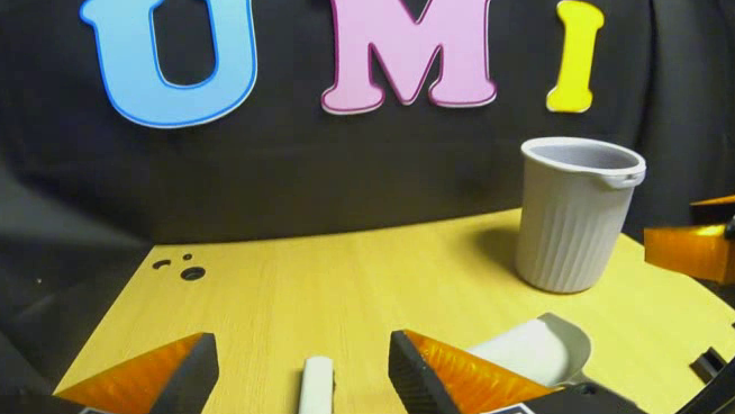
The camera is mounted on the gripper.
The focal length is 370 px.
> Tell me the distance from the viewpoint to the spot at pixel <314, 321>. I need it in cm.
49.8 cm
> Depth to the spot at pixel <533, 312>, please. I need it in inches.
19.7 in
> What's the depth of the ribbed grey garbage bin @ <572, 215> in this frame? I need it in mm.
472 mm
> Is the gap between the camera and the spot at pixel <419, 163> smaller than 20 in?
no
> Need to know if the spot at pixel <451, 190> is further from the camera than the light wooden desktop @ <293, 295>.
yes
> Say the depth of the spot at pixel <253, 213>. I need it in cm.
67.1 cm
